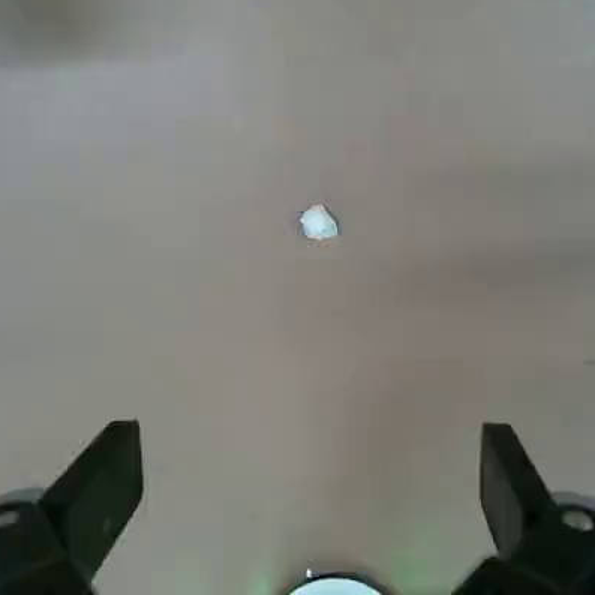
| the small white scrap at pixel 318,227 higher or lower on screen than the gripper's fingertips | higher |
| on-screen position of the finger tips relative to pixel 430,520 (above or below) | above |
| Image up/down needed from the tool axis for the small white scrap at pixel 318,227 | up |
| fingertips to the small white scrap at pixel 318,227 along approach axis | 0.417 meters |
